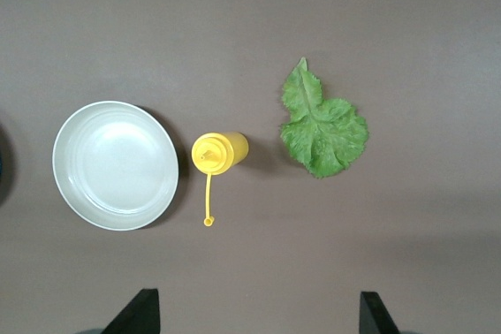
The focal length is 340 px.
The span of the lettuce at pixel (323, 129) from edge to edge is 0.144 m.
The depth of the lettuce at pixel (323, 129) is 0.498 m.
